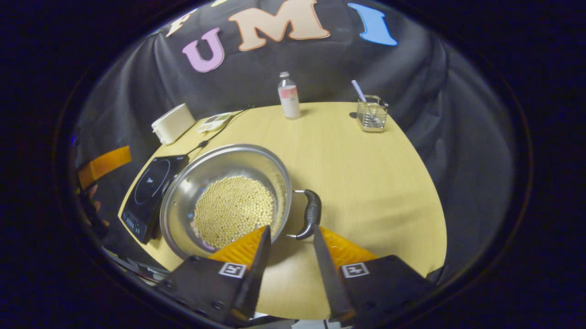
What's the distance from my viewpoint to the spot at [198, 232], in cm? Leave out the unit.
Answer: 23.1
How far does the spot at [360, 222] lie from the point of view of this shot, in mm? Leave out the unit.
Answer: 224
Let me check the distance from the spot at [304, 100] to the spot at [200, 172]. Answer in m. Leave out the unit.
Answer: 0.544
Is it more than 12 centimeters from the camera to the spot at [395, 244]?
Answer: yes
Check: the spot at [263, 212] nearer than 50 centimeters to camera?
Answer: yes
